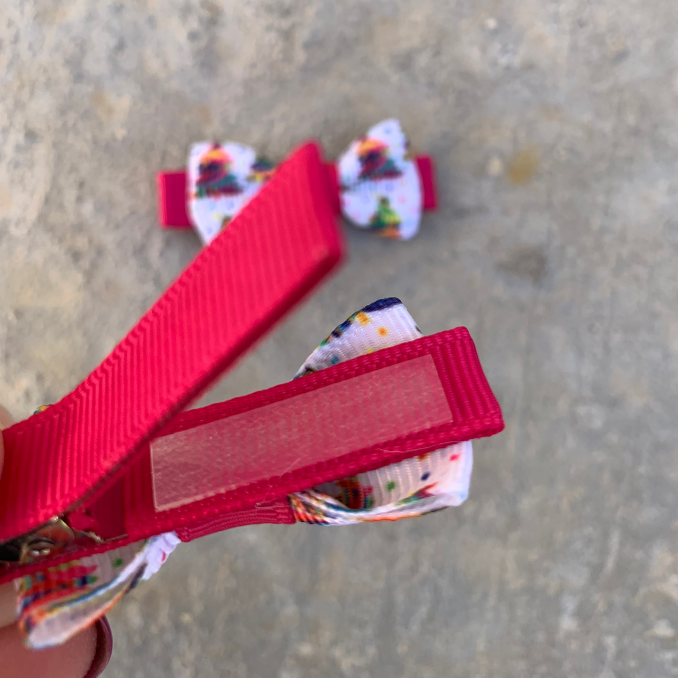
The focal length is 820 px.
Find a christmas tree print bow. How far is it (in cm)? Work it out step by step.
Pixel: (320, 504)
Edges: (21, 630), (469, 443)
Apparent size = √((469 - 21)² + (630 - 443)²) = 485 px
Actual size ≈ 4.3 cm
Distance = focal length · actual size / apparent size = 820 · 4.3 / 485 = 7.3 cm
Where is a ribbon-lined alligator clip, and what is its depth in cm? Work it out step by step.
Pixel: (348, 181)
Edges: (159, 189), (434, 181)
Apparent size = √((434 - 159)² + (189 - 181)²) = 275 px
Actual size ≈ 4.6 cm
Distance = focal length · actual size / apparent size = 820 · 4.6 / 275 = 13.7 cm
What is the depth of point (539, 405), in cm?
13.7
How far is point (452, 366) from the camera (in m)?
0.077
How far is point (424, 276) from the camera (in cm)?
14.0
